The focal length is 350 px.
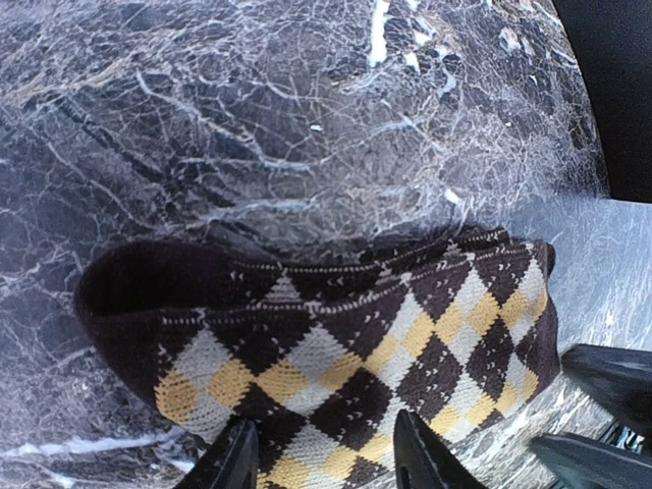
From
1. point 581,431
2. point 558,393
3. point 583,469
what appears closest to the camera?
point 583,469

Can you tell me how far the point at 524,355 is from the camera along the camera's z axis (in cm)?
12.0

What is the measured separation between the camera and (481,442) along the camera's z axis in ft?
0.497

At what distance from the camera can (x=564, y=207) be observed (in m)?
0.149

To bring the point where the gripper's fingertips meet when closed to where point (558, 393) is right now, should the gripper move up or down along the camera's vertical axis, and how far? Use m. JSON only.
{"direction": "down", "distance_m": 0.047}

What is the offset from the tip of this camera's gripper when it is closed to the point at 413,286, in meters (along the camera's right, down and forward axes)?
(0.025, -0.043, 0.003)

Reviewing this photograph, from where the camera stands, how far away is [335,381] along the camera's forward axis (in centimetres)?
9.2

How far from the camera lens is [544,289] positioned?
0.115 meters

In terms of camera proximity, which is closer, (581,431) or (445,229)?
(445,229)

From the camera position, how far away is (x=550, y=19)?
0.432 ft

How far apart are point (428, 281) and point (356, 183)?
36 millimetres

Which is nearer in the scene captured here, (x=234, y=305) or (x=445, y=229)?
(x=234, y=305)

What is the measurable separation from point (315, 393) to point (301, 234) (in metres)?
0.044

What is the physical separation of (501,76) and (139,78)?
132 mm

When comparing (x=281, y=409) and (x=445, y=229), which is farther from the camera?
(x=445, y=229)

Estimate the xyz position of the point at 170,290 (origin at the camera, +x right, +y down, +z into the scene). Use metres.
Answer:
(-0.035, 0.011, 0.077)

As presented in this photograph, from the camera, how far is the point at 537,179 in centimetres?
13.6

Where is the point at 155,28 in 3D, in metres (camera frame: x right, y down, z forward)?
(-0.041, -0.056, 0.071)

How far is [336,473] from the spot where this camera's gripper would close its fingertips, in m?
0.023

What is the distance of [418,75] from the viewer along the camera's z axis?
0.103m

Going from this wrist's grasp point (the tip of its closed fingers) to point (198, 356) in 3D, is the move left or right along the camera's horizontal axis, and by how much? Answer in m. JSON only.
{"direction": "left", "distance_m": 0.030}

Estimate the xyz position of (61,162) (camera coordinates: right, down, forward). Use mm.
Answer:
(-62, -20, 68)

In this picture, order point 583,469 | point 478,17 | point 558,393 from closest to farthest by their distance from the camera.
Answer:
point 583,469 → point 478,17 → point 558,393

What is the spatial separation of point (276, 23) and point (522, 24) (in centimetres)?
12.2

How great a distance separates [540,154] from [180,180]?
0.149 metres

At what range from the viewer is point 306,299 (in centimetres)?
9.0
